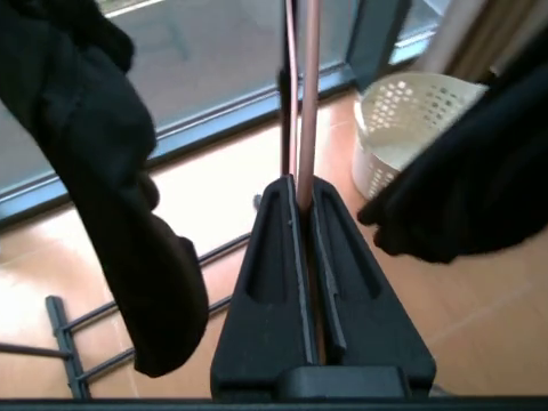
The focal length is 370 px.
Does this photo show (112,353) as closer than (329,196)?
No

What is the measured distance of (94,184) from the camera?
252 mm

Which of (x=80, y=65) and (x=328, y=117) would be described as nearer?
(x=80, y=65)

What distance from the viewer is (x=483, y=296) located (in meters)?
1.213

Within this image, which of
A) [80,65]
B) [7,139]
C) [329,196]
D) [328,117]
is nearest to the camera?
[329,196]

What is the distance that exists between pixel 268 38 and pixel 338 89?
1.457 ft

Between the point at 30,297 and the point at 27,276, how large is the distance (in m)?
0.075

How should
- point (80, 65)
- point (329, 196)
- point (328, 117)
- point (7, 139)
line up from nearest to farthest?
1. point (329, 196)
2. point (80, 65)
3. point (7, 139)
4. point (328, 117)

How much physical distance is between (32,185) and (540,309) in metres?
1.790

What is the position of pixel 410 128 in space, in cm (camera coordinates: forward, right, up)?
(130.2, 48.0, 27.2)

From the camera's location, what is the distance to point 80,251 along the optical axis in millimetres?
1284

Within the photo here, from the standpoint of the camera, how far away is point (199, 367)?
112.4cm

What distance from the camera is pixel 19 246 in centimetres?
129.5

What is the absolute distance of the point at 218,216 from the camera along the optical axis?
1.341 m

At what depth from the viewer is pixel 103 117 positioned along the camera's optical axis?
0.241m

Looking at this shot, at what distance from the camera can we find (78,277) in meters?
1.241

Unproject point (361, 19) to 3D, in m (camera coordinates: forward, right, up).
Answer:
(1.231, 0.292, 0.621)

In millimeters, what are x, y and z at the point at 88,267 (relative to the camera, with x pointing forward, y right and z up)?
(1256, -636, -213)

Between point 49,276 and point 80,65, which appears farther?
point 49,276

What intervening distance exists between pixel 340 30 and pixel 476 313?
3.462ft

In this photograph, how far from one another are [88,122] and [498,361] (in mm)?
1316

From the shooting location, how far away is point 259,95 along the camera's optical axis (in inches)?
54.99

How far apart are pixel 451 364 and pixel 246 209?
833 millimetres
